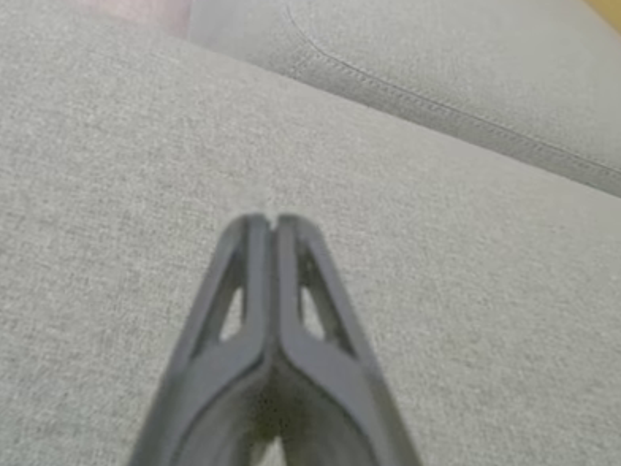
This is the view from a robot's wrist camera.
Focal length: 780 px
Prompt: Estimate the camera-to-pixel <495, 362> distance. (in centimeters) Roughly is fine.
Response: 27 cm

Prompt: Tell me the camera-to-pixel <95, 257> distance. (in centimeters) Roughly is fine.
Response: 23 cm

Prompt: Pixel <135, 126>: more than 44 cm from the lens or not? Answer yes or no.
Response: no

